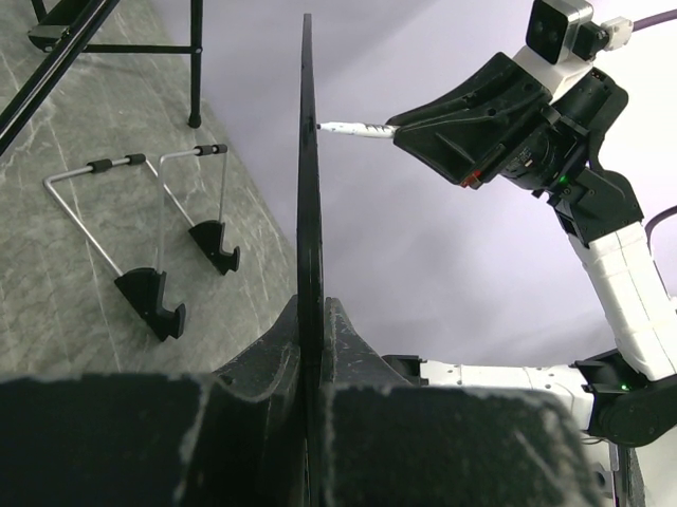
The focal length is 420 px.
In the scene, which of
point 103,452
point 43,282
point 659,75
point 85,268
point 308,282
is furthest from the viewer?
point 659,75

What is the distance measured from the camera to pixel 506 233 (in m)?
0.75

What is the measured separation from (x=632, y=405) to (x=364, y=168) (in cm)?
52.6

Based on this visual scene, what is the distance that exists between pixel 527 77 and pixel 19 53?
462 mm

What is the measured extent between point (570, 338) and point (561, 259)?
6.25 inches

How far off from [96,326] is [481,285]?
649 mm

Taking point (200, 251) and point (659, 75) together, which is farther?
point (659, 75)

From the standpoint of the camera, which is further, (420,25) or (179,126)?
(420,25)

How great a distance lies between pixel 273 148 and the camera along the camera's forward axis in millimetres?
776

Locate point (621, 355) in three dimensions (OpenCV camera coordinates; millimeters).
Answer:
(330, 115, 475)

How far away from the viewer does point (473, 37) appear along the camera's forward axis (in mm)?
681

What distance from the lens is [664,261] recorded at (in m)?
0.72

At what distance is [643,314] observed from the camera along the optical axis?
1.416 ft

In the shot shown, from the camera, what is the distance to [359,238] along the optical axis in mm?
794

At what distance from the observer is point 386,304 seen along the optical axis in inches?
32.25

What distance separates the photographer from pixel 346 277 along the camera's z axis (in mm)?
818

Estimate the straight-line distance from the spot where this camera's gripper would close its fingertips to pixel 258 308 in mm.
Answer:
433

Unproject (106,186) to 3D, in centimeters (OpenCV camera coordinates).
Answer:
(-23.1, -7.0, 41.2)

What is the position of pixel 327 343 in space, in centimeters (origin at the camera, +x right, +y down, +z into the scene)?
(-0.2, 2.1, 9.7)

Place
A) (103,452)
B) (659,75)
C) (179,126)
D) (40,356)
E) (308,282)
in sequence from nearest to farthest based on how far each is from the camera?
(103,452), (308,282), (40,356), (179,126), (659,75)

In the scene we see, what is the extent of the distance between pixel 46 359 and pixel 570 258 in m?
0.78

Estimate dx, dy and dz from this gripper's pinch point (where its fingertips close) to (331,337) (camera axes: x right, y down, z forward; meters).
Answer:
(0.005, 0.002, -0.048)

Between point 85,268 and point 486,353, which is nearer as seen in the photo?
point 85,268

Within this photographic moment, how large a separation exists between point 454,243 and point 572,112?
0.41 m

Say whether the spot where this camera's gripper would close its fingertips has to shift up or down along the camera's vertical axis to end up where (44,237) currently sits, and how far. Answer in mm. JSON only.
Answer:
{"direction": "up", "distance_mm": 33}

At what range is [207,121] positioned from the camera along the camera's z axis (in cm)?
70.5

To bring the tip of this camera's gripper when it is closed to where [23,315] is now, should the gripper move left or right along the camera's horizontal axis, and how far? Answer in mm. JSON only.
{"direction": "left", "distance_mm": 210}
